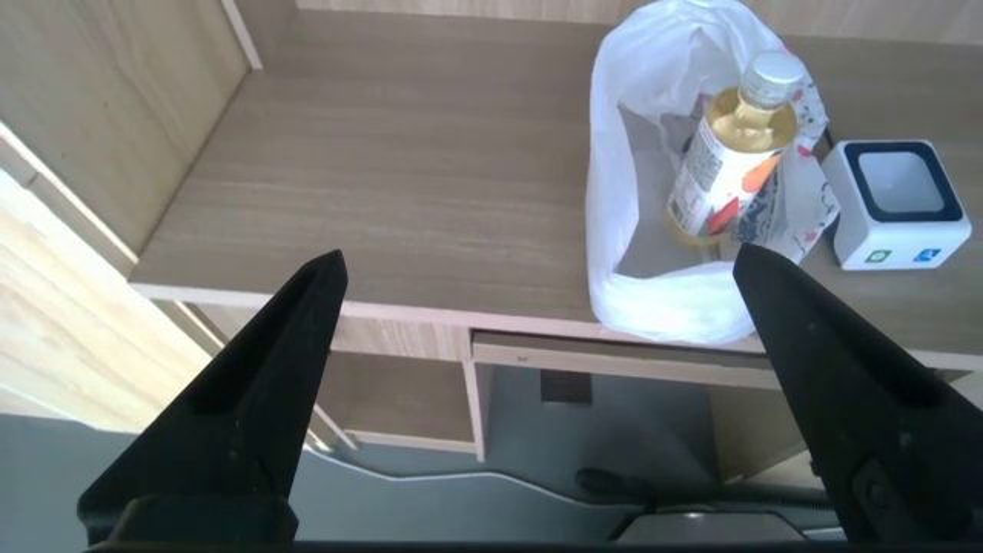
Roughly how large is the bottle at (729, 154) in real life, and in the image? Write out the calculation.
Physical size: about 16.2 cm
Endpoints: (682, 229), (793, 56)
Size in pixels = sqrt((793 - 682)^2 + (229 - 56)^2) = 206 px
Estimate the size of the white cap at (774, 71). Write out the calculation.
Physical size: about 4.2 cm
Endpoints: (754, 105), (787, 52)
Size in pixels = sqrt((787 - 754)^2 + (105 - 52)^2) = 62 px
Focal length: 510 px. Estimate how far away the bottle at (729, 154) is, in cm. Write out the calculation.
Distance = focal length * physical size / size in pixels = 510 * 16.2 / 206 = 40.1 cm
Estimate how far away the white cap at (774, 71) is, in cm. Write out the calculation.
Distance = focal length * physical size / size in pixels = 510 * 4.2 / 62 = 34.5 cm
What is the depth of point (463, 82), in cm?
60.7
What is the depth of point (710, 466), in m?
1.029
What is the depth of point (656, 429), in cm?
107.3
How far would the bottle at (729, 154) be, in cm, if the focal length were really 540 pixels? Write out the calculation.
Distance = focal length * physical size / size in pixels = 540 * 16.2 / 206 = 42.5 cm
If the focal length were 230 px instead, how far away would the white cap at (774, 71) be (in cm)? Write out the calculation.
Distance = focal length * physical size / size in pixels = 230 * 4.2 / 62 = 15.6 cm
